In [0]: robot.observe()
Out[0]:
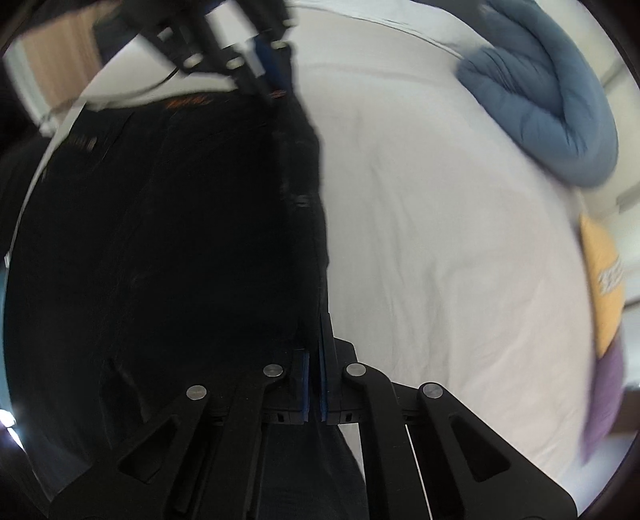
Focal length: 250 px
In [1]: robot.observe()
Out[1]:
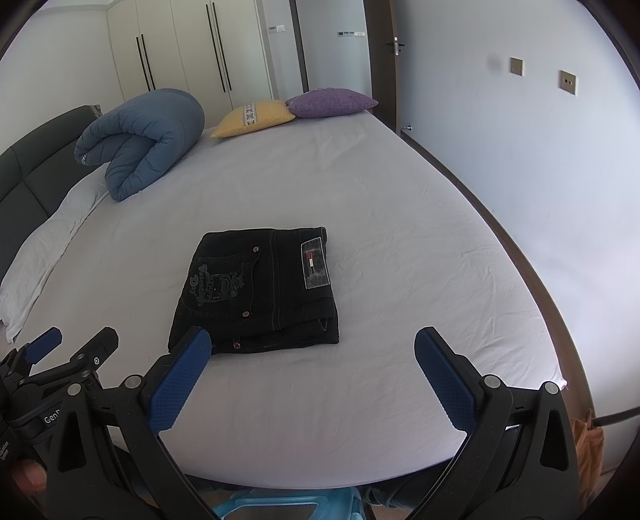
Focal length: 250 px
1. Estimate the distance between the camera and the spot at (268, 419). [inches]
10.0
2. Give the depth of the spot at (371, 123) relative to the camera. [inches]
37.8
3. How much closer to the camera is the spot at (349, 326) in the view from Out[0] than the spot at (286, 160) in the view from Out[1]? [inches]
21.2
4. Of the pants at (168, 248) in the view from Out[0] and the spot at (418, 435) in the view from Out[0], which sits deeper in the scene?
pants at (168, 248) in the view from Out[0]
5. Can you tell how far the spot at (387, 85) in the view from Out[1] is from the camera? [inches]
82.0
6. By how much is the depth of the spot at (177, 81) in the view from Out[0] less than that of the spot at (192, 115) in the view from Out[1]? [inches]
30.9
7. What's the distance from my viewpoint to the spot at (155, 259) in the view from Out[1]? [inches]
19.7
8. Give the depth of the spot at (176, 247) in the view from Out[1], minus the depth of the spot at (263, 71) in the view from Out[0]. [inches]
14.8
